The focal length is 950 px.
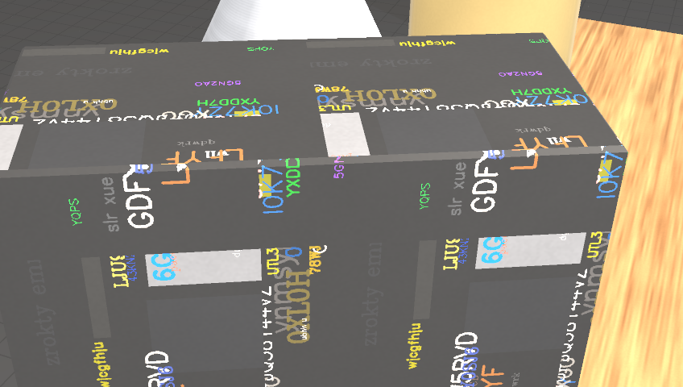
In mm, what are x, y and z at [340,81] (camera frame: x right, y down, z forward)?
(0, -19, 161)

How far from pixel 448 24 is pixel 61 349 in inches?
6.24

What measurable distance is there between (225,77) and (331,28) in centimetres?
5.0

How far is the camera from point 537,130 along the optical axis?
5.82 inches

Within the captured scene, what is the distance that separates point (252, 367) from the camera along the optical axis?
160 mm

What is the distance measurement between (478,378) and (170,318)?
2.17 inches

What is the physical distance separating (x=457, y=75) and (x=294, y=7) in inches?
2.07

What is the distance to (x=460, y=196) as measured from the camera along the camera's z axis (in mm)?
145

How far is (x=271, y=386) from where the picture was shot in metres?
0.16

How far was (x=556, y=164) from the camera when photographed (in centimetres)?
14.4

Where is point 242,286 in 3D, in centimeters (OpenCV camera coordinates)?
(-1.6, 1.5, 15.0)

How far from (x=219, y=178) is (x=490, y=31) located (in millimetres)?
148

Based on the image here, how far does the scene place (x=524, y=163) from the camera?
14.3cm

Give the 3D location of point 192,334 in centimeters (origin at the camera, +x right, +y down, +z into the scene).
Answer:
(-2.4, 2.3, 15.4)

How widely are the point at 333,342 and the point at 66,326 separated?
0.04 m

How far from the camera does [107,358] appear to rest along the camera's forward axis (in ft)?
0.51

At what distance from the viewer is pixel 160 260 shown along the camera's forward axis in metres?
0.15

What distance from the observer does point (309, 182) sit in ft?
0.46
